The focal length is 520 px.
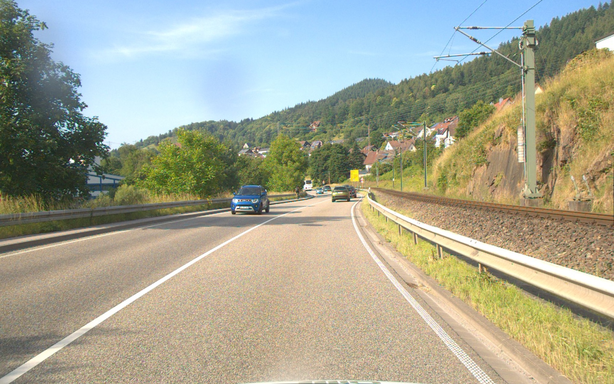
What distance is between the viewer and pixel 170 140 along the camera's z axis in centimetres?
3889

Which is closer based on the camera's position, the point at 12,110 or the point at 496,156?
the point at 12,110

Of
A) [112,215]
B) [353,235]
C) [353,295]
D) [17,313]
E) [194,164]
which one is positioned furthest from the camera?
[194,164]

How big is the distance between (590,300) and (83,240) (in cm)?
1177

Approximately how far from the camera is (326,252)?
1176 centimetres

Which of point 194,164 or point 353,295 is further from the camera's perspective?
point 194,164

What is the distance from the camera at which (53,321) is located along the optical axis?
5.54 meters

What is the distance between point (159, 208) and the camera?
85.3ft

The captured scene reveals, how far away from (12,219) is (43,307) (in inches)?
370

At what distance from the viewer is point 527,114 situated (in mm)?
22624

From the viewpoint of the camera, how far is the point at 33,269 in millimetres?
8707

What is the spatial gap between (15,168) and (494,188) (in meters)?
23.6

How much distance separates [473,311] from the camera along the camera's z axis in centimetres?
614

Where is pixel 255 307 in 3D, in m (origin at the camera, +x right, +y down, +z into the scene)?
(-0.70, 1.40, 6.42)

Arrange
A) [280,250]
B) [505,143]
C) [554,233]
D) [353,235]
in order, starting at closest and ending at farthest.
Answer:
[554,233], [280,250], [353,235], [505,143]

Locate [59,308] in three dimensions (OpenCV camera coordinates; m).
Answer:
(-2.97, 1.34, 6.08)

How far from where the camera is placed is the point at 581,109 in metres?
20.7

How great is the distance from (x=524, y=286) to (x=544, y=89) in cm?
2421

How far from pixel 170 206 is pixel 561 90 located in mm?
20190

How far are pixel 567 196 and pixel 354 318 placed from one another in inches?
660

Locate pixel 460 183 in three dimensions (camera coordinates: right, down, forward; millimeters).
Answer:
(10946, -397, 38145)

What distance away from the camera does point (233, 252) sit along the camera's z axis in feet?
37.9

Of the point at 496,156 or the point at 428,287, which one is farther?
the point at 496,156
